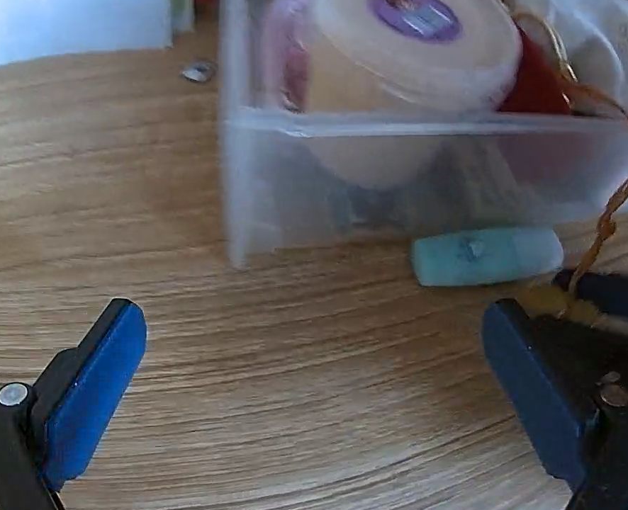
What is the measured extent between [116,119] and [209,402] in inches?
5.47

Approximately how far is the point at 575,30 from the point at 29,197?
0.257 meters

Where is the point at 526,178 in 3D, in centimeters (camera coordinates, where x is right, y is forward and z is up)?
(8.0, 14.8, 2.6)

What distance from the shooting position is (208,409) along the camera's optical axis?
0.137m

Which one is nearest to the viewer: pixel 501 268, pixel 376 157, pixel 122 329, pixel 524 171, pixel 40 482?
pixel 40 482

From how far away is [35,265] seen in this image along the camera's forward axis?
14.9 centimetres

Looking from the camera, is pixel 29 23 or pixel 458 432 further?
pixel 29 23

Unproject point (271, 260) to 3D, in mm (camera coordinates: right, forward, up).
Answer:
(-16, 167, -2)

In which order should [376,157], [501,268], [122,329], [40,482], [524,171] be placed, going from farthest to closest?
[501,268], [524,171], [376,157], [122,329], [40,482]

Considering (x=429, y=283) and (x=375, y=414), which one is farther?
(x=429, y=283)

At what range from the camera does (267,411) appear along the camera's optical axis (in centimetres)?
14.0

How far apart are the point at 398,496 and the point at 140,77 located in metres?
0.225

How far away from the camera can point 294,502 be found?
12.6 centimetres

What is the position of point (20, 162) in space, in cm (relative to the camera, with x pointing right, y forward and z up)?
(-13.9, 16.9, 3.8)

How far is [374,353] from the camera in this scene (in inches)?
6.09

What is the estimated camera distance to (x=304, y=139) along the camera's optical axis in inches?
4.22

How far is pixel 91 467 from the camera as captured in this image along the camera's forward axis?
119 millimetres

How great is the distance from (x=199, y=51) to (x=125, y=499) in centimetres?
22.2

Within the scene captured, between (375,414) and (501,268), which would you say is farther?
(501,268)

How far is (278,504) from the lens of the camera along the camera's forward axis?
0.410 feet

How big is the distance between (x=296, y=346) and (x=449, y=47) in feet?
0.357

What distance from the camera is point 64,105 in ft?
0.619

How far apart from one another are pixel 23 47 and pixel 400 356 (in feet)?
0.845
